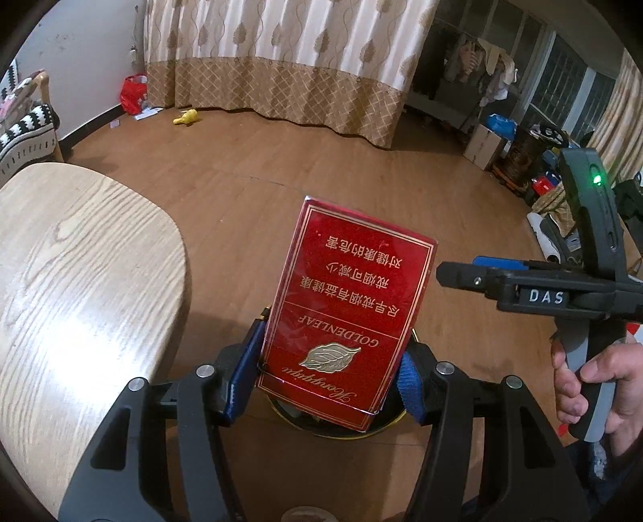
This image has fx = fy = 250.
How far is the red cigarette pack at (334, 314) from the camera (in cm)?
9.8
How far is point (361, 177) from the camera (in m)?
1.127
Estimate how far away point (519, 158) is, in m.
1.563
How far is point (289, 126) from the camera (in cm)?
137.0
